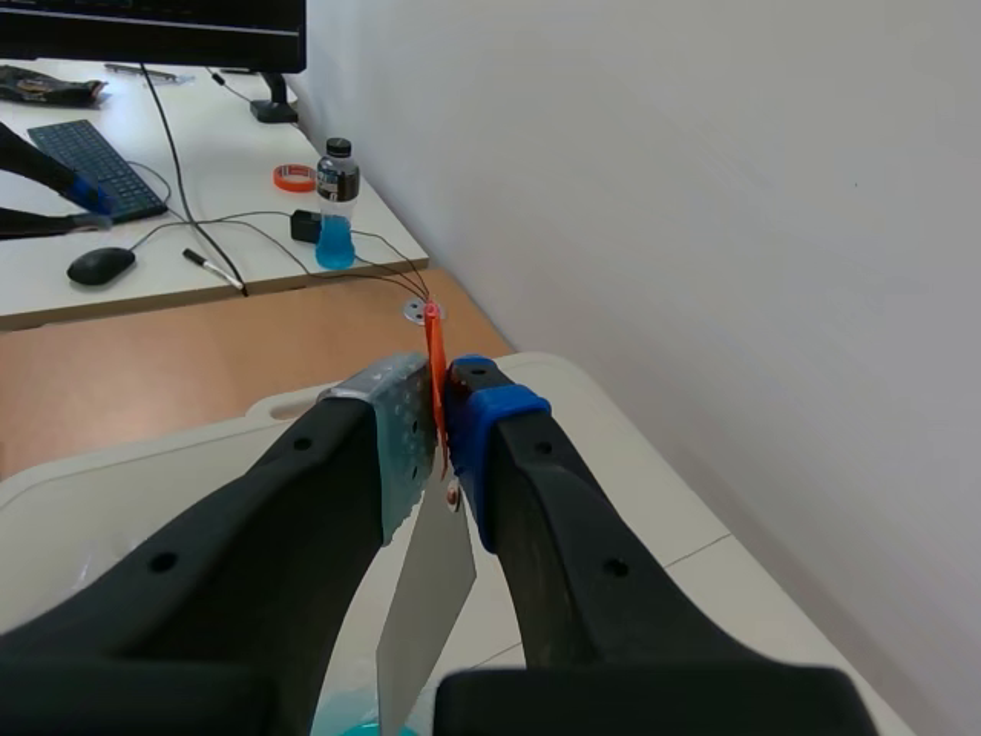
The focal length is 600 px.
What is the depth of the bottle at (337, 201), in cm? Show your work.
Actual span ≈ 22.2 cm
Opposite edges: (336, 269), (339, 138)
Apparent span = √((339 - 336)² + (269 - 138)²) = 131 px
Distance = focal length × actual span / apparent span = 600 × 22.2 / 131 = 101.7 cm
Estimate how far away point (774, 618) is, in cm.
47.7
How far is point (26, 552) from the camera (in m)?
0.40
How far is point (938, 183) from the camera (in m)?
0.47
